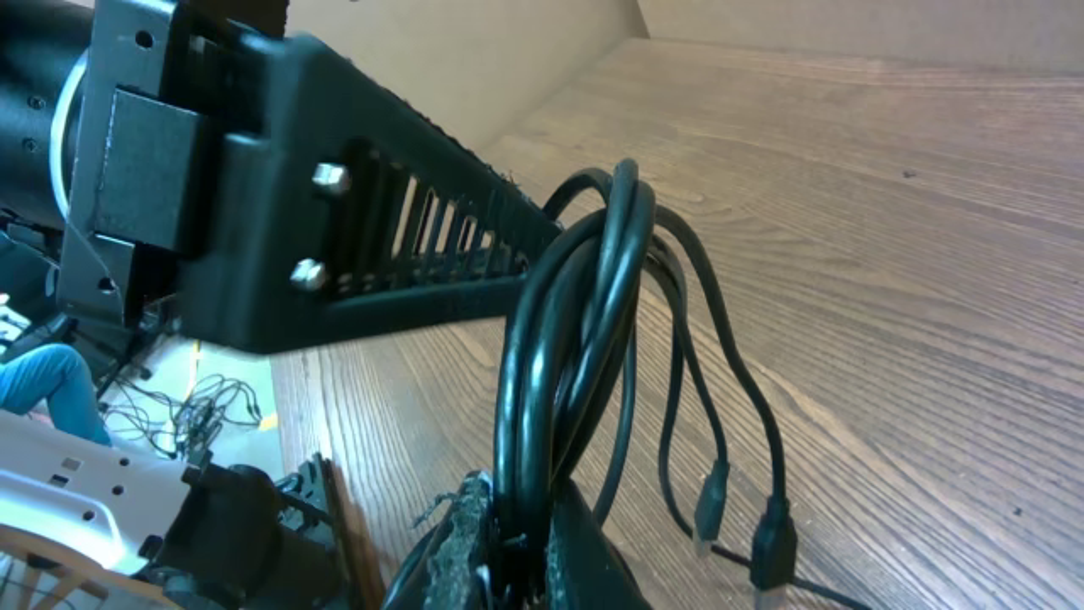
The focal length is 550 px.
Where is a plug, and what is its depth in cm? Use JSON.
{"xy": [776, 534], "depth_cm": 32.2}
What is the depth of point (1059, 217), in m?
0.386
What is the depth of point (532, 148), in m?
0.860
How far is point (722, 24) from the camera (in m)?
0.769
